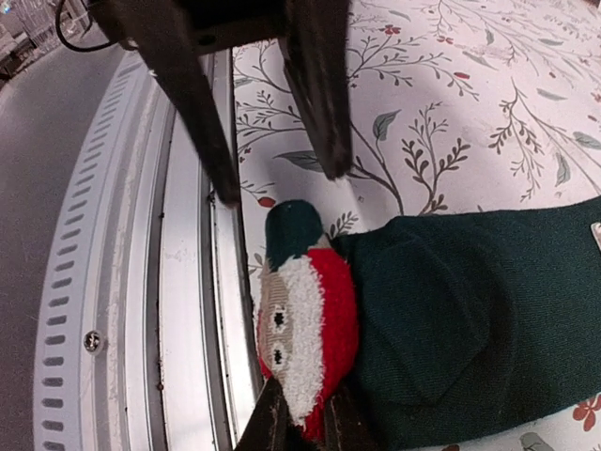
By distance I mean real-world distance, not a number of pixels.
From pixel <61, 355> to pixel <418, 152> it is 209 mm.
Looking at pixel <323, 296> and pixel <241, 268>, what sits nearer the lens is pixel <323, 296>.
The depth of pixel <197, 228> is 148 mm.
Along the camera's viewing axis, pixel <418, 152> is 151 mm out.
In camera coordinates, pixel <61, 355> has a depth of 120 mm.
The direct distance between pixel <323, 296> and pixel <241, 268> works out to 58 mm.
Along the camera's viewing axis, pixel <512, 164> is 138 mm out.
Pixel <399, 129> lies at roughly 162 mm from the camera.
